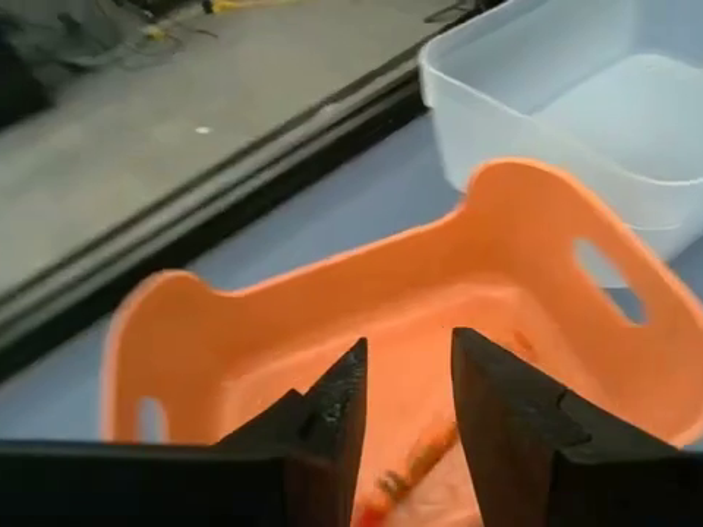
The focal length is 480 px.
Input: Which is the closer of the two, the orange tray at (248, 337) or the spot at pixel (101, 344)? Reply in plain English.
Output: Of the orange tray at (248, 337) and the spot at pixel (101, 344), the one in front from the camera's view is the orange tray at (248, 337).
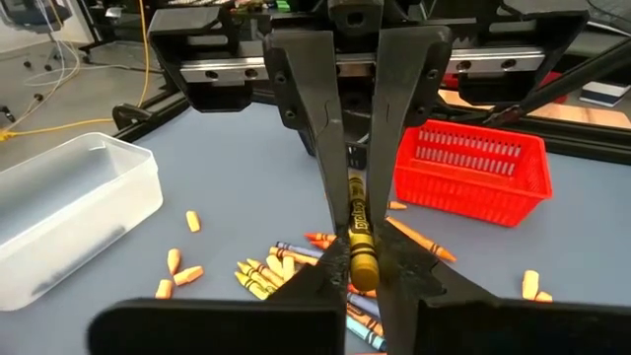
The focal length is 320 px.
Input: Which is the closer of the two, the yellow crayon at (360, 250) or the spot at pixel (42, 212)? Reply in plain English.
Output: Of the yellow crayon at (360, 250) and the spot at pixel (42, 212), the one in front from the camera's view is the yellow crayon at (360, 250).
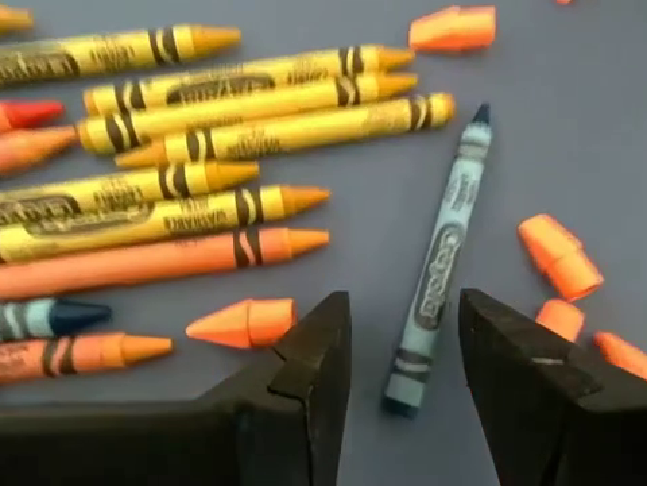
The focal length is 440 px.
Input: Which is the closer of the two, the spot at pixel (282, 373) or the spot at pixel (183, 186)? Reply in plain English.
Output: Of the spot at pixel (282, 373) and the spot at pixel (183, 186), the one in front from the camera's view is the spot at pixel (282, 373).
